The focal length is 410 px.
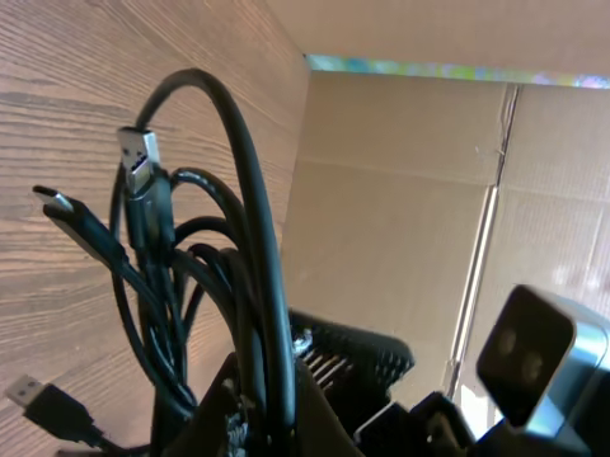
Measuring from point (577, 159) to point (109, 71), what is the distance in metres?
0.85

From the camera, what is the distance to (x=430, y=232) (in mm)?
924

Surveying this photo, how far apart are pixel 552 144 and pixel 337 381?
85.5cm

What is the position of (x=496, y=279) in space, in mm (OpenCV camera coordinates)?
(396, 107, 890)

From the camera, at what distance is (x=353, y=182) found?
97.0 cm

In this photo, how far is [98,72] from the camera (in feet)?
1.27

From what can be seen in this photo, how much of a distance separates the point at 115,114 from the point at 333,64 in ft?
2.14

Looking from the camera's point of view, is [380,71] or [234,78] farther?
[380,71]

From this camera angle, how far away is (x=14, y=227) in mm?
331

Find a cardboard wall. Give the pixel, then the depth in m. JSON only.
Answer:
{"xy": [399, 202], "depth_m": 0.941}

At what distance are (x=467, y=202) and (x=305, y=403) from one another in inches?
35.59

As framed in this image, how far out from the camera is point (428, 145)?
36.36 inches

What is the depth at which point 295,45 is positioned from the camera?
0.86 meters

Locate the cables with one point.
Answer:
(234, 292)

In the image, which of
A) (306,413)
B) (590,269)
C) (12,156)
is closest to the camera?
(306,413)

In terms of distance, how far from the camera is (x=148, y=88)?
18.03 inches

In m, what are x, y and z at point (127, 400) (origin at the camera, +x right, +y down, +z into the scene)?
(-0.233, 0.227, 0.525)

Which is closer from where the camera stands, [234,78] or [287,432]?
[287,432]

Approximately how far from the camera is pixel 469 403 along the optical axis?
2.980 feet

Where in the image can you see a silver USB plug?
(137,150)
